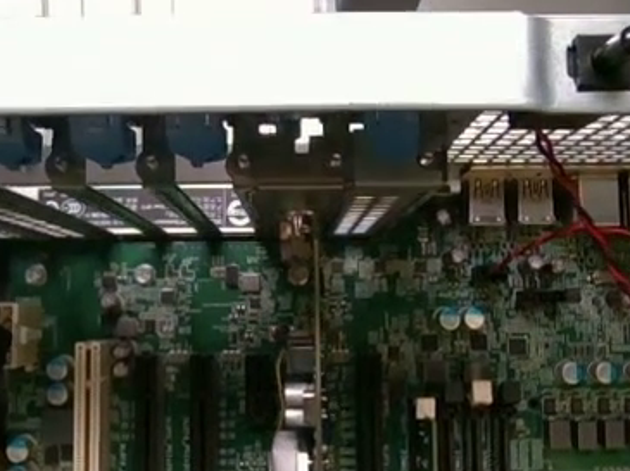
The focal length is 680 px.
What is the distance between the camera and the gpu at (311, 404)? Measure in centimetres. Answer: The camera is 18.4 centimetres from the gpu at (311, 404).
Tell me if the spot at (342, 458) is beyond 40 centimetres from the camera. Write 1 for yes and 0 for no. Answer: 0
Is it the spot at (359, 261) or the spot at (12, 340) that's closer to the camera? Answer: Pretty sure it's the spot at (12, 340).
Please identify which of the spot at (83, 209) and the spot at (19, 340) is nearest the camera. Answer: the spot at (83, 209)
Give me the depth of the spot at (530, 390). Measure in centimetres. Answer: Roughly 25.7 centimetres.
